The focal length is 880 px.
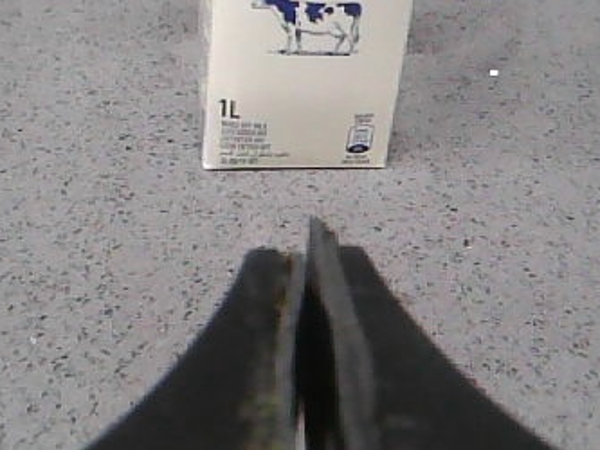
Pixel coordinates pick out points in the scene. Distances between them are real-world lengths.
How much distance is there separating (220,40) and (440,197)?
0.11m

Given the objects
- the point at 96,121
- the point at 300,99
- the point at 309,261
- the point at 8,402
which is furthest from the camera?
the point at 96,121

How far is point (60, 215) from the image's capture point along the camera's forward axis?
1.076 feet

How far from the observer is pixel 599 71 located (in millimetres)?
440

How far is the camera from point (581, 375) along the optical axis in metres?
0.30

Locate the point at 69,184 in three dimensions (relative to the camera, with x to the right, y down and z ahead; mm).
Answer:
(-88, -16, 341)

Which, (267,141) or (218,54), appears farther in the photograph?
(267,141)

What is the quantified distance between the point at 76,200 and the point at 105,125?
0.05 m

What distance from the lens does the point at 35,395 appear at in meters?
0.27

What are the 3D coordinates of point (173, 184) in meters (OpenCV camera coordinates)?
(-0.049, -0.016, 0.346)

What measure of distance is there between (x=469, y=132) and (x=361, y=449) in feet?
1.08

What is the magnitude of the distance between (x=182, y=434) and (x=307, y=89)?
26.2cm

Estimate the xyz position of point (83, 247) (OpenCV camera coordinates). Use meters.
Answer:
(-0.077, 0.008, 0.318)

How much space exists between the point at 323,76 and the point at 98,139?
101 mm

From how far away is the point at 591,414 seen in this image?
287 mm

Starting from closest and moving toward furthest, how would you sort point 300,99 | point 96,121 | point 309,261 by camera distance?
point 309,261 < point 300,99 < point 96,121

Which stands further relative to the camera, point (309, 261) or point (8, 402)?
point (8, 402)

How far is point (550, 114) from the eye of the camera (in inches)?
16.04

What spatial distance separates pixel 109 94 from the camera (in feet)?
1.26

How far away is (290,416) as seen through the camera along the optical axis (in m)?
0.08

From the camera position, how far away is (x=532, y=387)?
292 mm

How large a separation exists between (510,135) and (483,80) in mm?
44

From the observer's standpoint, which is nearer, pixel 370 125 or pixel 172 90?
pixel 370 125
